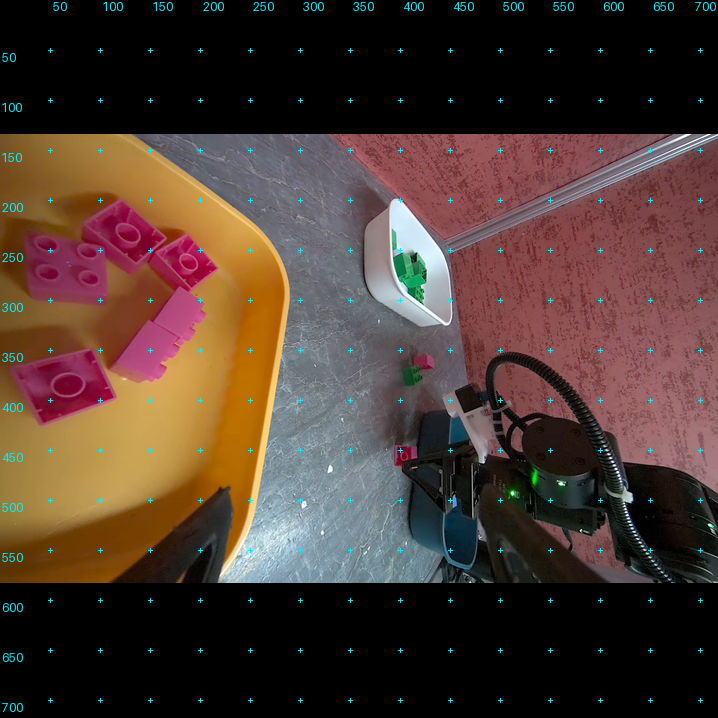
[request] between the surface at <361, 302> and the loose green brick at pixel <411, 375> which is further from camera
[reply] The loose green brick at pixel <411, 375>.
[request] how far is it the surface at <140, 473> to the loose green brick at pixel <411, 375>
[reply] 39.8 centimeters.
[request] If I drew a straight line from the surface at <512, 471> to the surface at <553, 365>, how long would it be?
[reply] 56.5 centimeters.
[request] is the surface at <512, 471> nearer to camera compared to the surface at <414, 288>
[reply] Yes.
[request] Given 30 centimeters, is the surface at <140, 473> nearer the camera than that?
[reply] Yes.
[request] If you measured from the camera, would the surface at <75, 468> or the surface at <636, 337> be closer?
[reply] The surface at <75, 468>.
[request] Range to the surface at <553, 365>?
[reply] 70.4 centimeters.
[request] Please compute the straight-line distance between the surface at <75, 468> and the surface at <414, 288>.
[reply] 51.6 centimeters.
